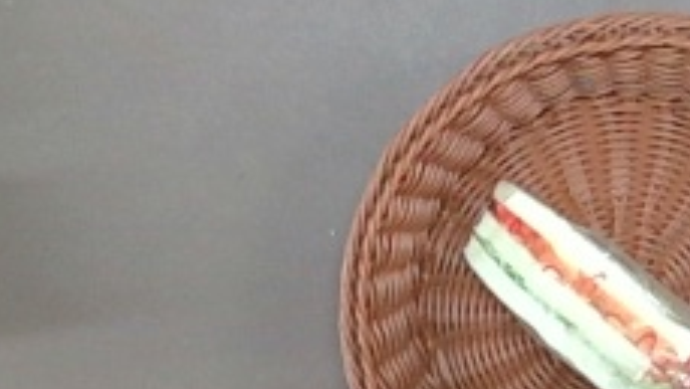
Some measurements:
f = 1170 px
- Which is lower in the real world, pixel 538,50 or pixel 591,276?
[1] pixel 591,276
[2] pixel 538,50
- [2]
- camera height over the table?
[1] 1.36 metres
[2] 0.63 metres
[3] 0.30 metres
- [2]
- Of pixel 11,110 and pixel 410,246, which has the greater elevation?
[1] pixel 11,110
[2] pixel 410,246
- [2]
